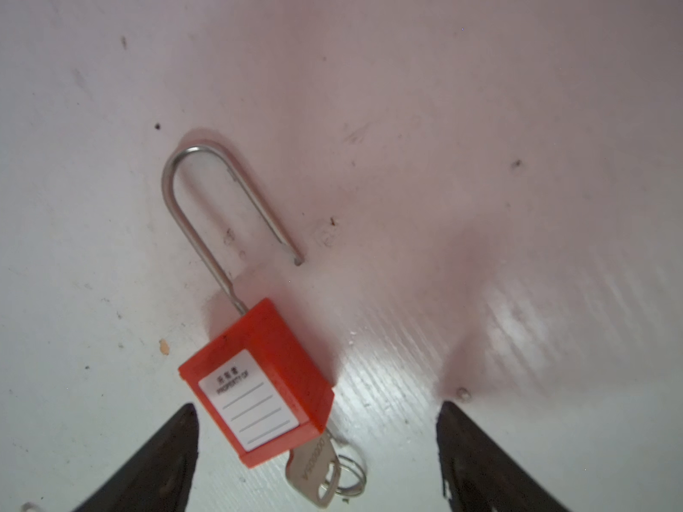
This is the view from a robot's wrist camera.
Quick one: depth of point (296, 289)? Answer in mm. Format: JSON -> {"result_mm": 107}
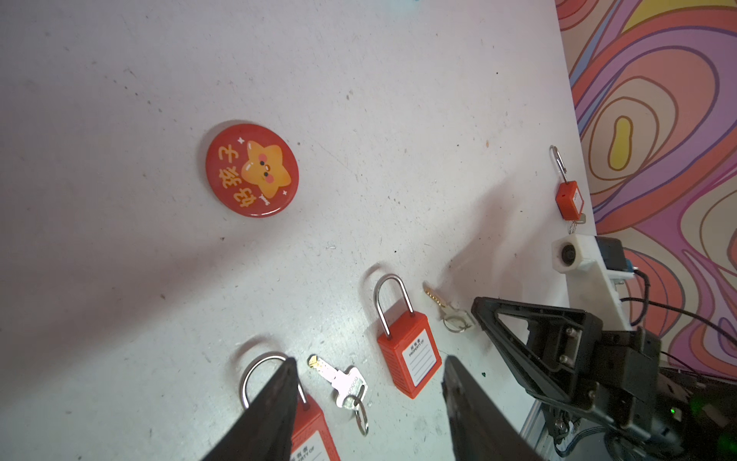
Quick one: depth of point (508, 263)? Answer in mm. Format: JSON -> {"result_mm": 316}
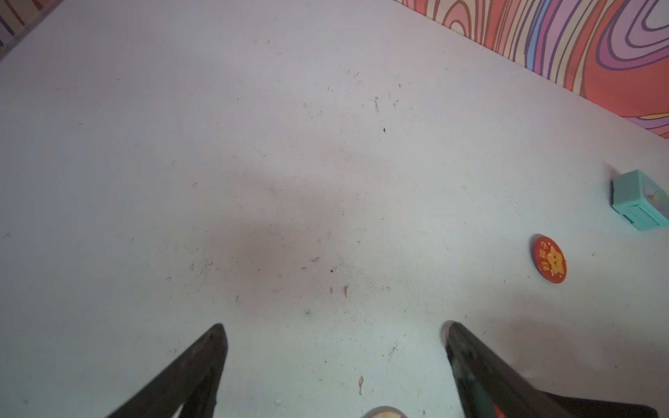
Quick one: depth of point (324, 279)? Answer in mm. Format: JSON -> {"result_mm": 195}
